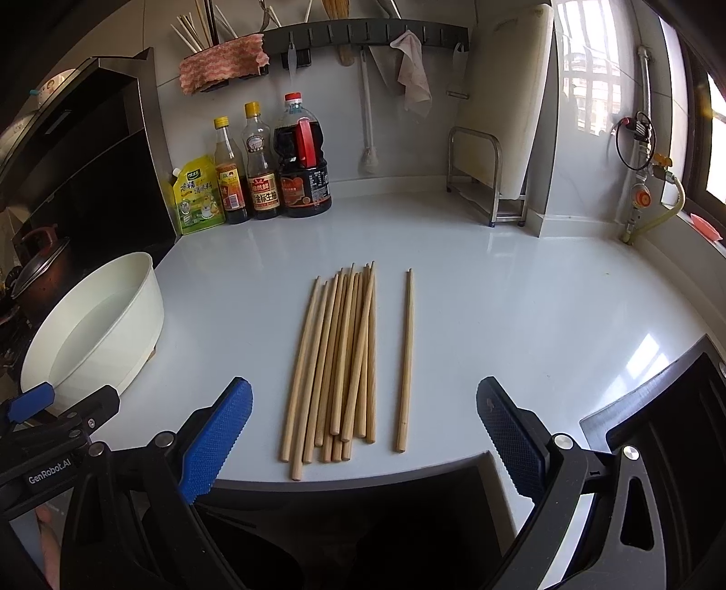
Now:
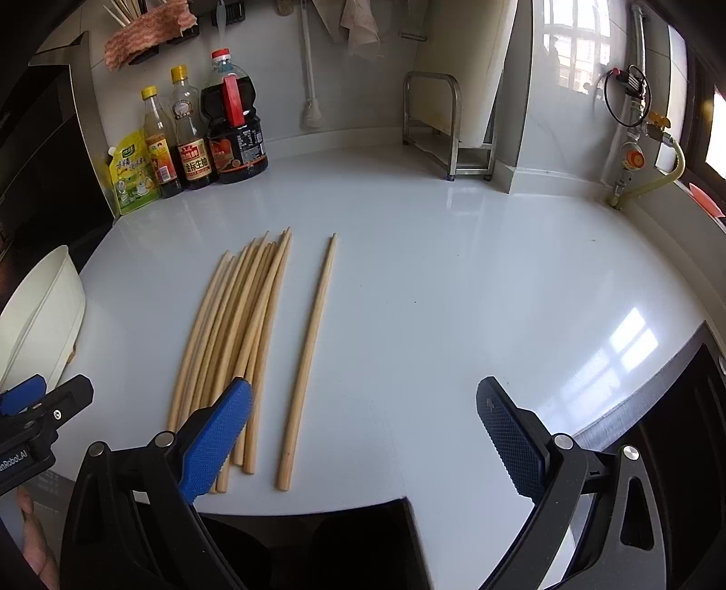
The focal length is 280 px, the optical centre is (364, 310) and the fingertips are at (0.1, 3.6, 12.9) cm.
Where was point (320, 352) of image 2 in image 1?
[410, 366]
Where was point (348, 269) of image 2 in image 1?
[426, 298]
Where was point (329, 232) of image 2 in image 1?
[404, 267]
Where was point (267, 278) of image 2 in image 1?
[364, 302]
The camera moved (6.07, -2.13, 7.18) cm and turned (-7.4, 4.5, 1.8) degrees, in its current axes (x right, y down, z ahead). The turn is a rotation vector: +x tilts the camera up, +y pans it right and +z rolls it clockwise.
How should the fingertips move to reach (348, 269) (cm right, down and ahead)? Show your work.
Match in image 1: (426, 298)
Lens distortion: small
Without the rotation = (426, 298) rotated by (7.4, -4.5, -1.8) degrees = (403, 260)
Disparity in x = 403 - 348 = 55 px
Pixels from centre = 403 - 364 = 39 px
Depth = (focal length * move right - pixels from centre * move ahead) / disparity = (280 * 6.07 - 39 * 7.18) / 55 = (1699.6 - 280.02) / 55 = 1419.58 / 55 = 25.8 cm
Right of the camera = (x - centre x) * depth / focal length = (348 - 364) * 25.8 / 280 = -1.5 cm
Down from the camera = (y - centre y) * depth / focal length = (269 - 310) * 25.8 / 280 = -3.8 cm
From the fingertips = (right, down, depth) - fingertips = (-1.5, -3.8, 25.8) - (0.1, 3.6, 12.9) = (-1.6, -7.4, 12.9) cm
Would the fingertips close on that exact spot? no
